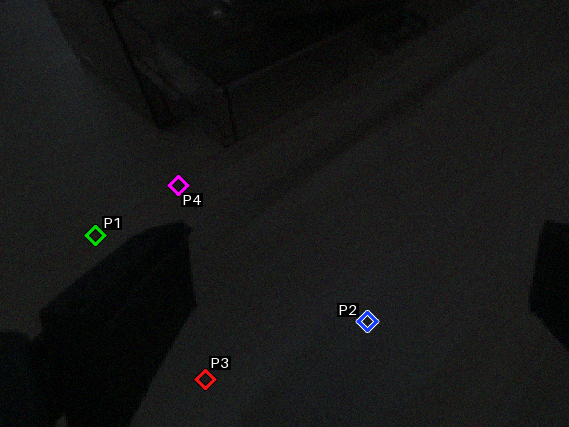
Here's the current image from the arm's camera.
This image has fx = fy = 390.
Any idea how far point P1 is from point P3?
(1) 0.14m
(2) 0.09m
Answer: 2
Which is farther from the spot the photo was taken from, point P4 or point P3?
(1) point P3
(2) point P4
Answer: 2
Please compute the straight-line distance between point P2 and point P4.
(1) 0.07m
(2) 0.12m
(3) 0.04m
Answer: 2
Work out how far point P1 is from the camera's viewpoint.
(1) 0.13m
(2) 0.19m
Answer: 2
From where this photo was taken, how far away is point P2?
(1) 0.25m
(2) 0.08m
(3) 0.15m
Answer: 3
